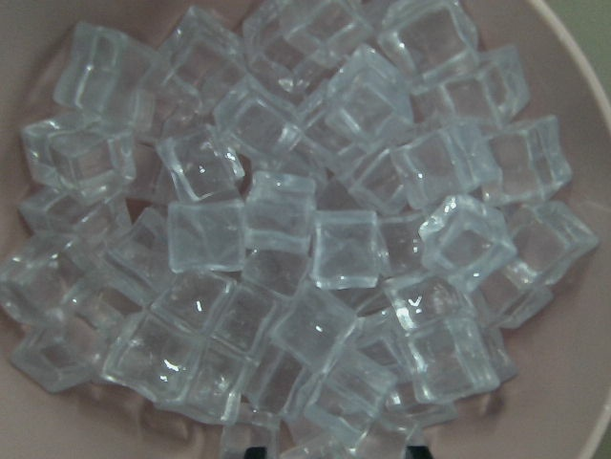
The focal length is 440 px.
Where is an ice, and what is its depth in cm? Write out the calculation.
Position in the image: (206, 229)
Opposite edges: (168, 236), (243, 235)
Size in the image = sqrt((243 - 168)^2 + (236 - 235)^2) = 75 px
Physical size: about 2.6 cm
Distance from the camera = focal length * physical size / size in the image = 440 * 2.6 / 75 = 15.3 cm
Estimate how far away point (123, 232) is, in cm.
15.1
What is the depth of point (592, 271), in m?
0.147
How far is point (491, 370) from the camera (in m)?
0.158
